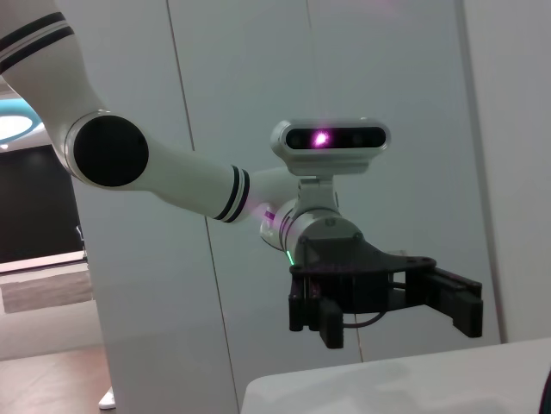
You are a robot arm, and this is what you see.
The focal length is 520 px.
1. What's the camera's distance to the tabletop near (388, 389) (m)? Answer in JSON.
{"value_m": 0.62}
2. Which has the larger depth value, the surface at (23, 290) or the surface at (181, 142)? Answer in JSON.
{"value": "surface at (23, 290)"}
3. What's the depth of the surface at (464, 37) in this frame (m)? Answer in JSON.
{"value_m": 1.36}
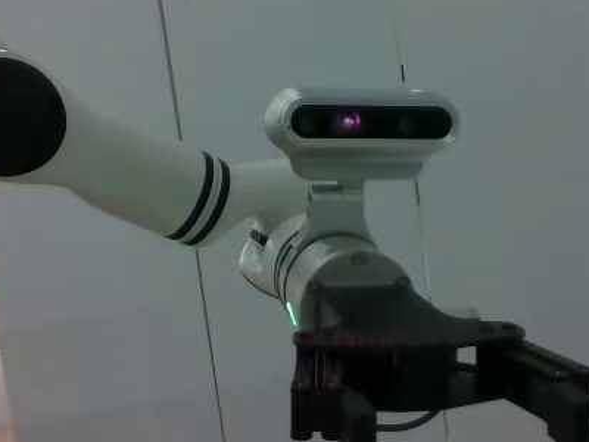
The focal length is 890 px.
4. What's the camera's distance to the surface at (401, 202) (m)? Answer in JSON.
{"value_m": 1.46}
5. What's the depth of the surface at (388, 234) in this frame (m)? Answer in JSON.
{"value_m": 1.48}
